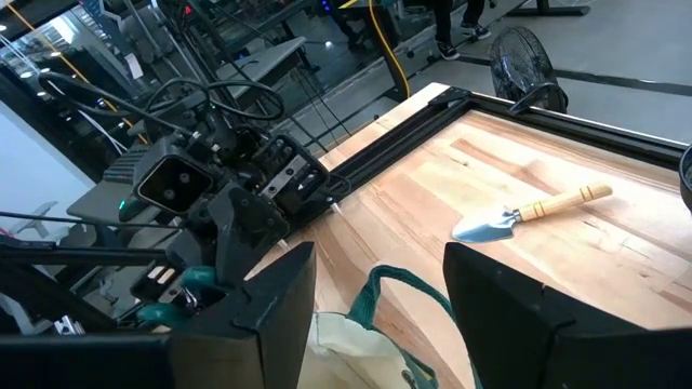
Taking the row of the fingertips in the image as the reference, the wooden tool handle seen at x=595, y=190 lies above it.
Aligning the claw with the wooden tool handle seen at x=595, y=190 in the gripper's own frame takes 253 mm to the right and 74 mm down.
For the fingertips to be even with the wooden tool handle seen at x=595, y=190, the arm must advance 260 mm.
